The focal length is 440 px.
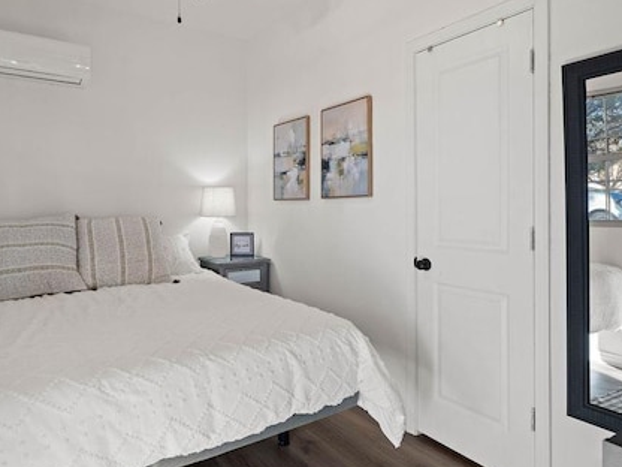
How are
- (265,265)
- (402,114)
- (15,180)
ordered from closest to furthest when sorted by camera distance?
(402,114), (15,180), (265,265)

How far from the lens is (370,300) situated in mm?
2704

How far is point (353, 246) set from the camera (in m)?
2.81

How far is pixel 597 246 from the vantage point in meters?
1.68

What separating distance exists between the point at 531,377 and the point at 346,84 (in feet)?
6.27

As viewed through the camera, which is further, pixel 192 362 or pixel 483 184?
pixel 483 184

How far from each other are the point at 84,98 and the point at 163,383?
2542 millimetres

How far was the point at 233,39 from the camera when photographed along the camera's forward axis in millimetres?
3776

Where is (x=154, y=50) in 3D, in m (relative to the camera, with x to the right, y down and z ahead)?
(-1.27, -1.48, 3.39)

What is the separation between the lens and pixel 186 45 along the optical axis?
3.54 metres

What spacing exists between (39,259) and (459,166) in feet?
7.89

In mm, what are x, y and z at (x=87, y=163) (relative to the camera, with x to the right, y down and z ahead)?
(-1664, -520, 3134)

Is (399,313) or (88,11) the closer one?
(399,313)

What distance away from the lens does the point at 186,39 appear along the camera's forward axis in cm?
353

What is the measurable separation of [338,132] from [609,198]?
1.61 meters

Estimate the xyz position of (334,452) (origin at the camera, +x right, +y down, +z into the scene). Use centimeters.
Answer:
(11, 107, 224)

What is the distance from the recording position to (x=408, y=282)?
244 centimetres

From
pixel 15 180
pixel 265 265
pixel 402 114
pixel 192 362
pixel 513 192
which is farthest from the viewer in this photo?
pixel 265 265

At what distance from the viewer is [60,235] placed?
8.79ft

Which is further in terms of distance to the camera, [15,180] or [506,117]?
[15,180]

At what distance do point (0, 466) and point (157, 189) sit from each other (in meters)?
2.55

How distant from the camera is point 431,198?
7.53ft

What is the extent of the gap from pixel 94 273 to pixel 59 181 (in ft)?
2.77
